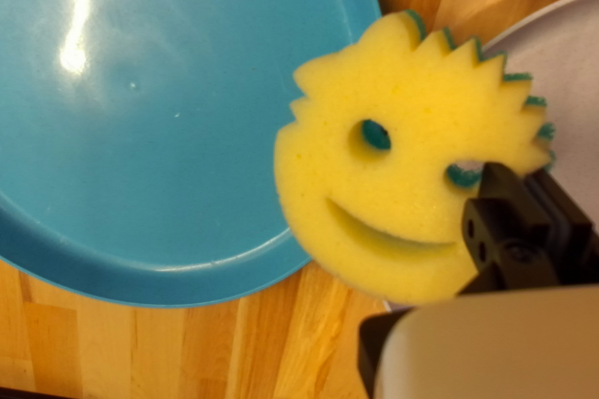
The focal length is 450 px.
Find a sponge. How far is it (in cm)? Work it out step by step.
Position in the image: (413, 110)
Opposite edges: (322, 266), (474, 38)
Apparent span = √((474 - 322)² + (266 - 38)²) = 274 px
Real span ≈ 9.7 cm
Depth = focal length × real span / apparent span = 450 × 9.7 / 274 = 15.9 cm
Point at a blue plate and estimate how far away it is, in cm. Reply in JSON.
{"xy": [110, 87], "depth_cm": 22.6}
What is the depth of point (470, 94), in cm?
14.0
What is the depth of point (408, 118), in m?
0.148
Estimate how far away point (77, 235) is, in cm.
26.8
